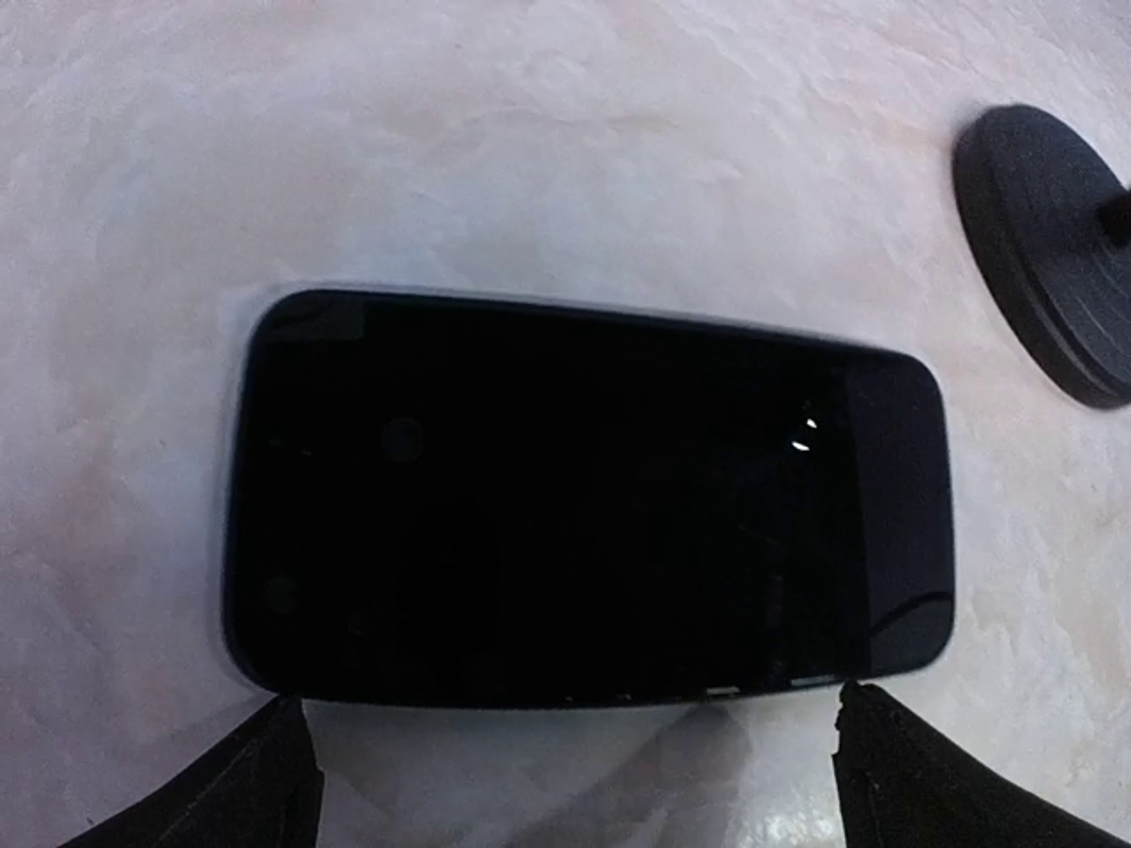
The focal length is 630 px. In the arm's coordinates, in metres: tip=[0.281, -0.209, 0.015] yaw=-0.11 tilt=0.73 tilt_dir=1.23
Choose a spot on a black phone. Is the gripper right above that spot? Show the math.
Black phone: pixel (500, 504)
Spot straight below the gripper: (563, 720)
Error right in the picture ≈ -0.011 m
Error up in the picture ≈ 0.040 m
Picture right, in the arm's axes = (cos(yaw), sin(yaw)) = (cos(-0.11), sin(-0.11)) = (0.994, -0.110)
Picture up, in the arm's axes = (-sin(yaw), cos(yaw)) = (0.110, 0.994)
Move = error right × picture right + error up × picture up = -0.011 × (0.994, -0.110) + 0.040 × (0.110, 0.994) = (-0.007, 0.041) m
Target = tip + move = (0.281, -0.209) + (-0.007, 0.041) = (0.274, -0.168) m
Distance to move = √((-0.007)² + 0.041²) = 0.042 m
Lined up (within 0.02 m)? 0.042 ≥ 0.02, so no
